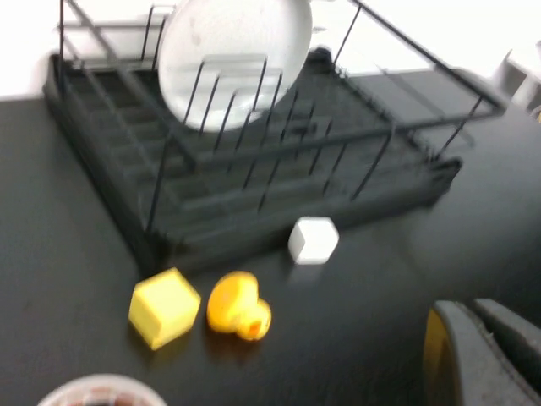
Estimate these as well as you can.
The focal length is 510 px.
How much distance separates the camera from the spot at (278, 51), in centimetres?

Somewhere near 61.3 cm.

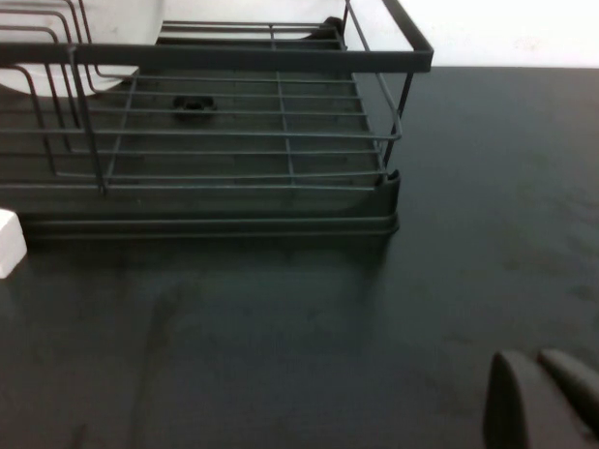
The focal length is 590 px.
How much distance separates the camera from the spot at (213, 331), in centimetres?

Somewhere near 34.4 cm.

